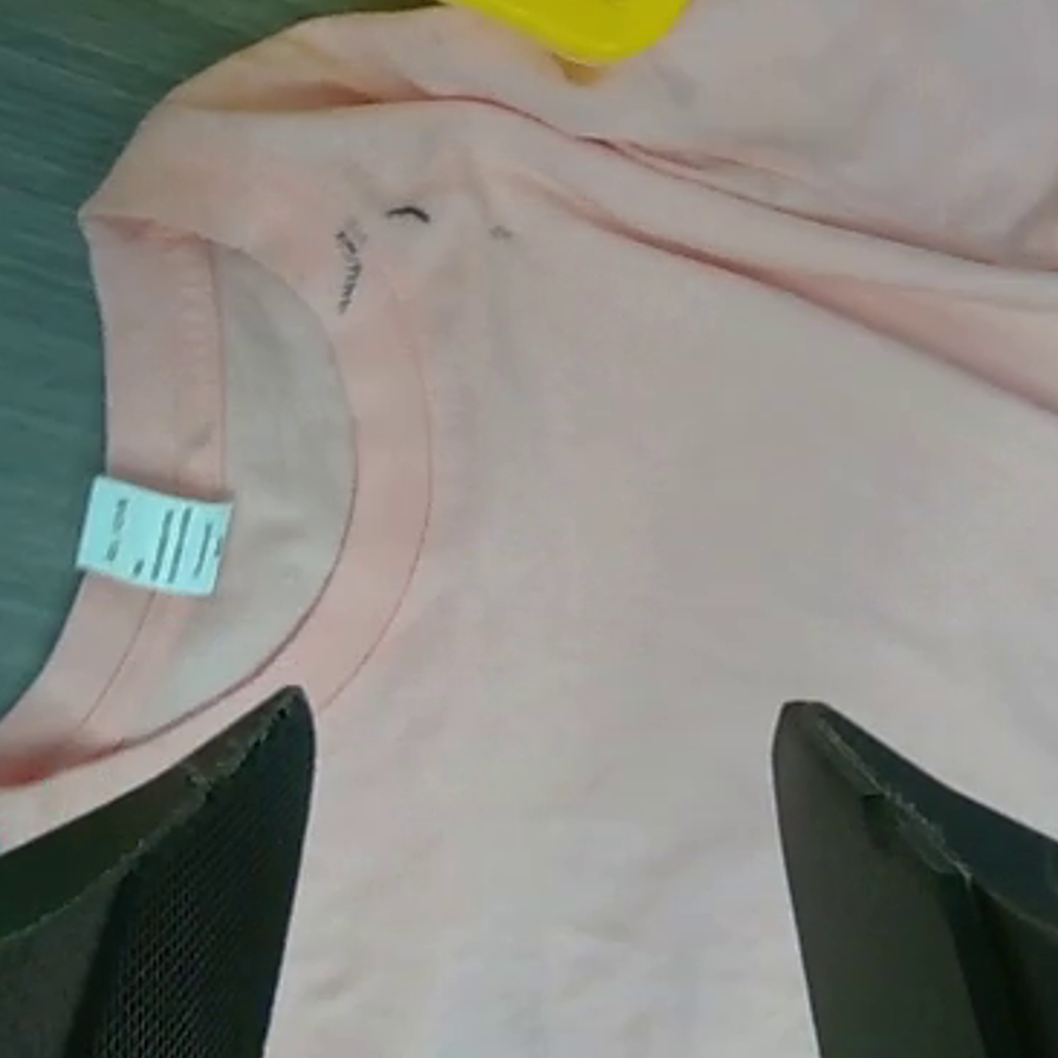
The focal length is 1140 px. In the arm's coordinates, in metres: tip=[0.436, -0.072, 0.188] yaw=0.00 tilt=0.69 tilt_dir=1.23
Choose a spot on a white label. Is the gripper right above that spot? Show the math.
White label: at (148, 542)
Going straight down, the gripper lands at: (387, 500)
Gap right in the picture: about -0.063 m
Gap up in the picture: about -0.007 m
Picture right, in the arm's axes = (cos(yaw), sin(yaw)) = (cos(0.00), sin(0.00)) = (1.000, 0.000)
Picture up, in the arm's axes = (-sin(yaw), cos(yaw)) = (0.000, 1.000)
Move = gap right * picture right + gap up * picture up = -0.063 * (1.000, 0.000) + (-0.007) * (0.000, 1.000) = (-0.063, -0.007) m
Target = tip + move = (0.436, -0.072) + (-0.063, -0.007) = (0.373, -0.079) m
Distance to move = sqrt((-0.063)^2 + (-0.007)^2) = 0.063 m
Lined up (within 0.02 m)? 0.063 >= 0.02, so no
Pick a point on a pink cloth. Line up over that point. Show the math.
Pink cloth: at (770, 362)
Going straight down, the gripper lands at: (387, 500)
Gap right in the picture: about 0.114 m
Gap up in the picture: about 0.037 m
Picture right, in the arm's axes = (cos(yaw), sin(yaw)) = (cos(0.00), sin(0.00)) = (1.000, 0.000)
Picture up, in the arm's axes = (-sin(yaw), cos(yaw)) = (0.000, 1.000)
Move = gap right * picture right + gap up * picture up = 0.114 * (1.000, 0.000) + 0.037 * (0.000, 1.000) = (0.114, 0.037) m
Target = tip + move = (0.436, -0.072) + (0.114, 0.037) = (0.550, -0.035) m
Distance to move = sqrt(0.114^2 + 0.037^2) = 0.120 m
Lined up already (within 0.02 m)? 0.120 >= 0.02, so no
